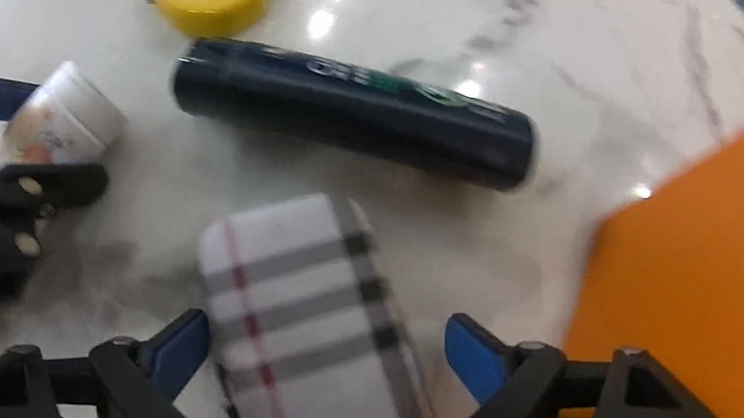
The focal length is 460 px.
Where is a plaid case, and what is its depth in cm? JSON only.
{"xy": [310, 339], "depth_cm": 13.3}
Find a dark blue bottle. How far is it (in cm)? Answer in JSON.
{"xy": [371, 112], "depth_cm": 15.3}
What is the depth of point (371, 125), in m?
0.154
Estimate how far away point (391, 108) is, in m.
0.153
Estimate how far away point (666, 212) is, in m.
0.128
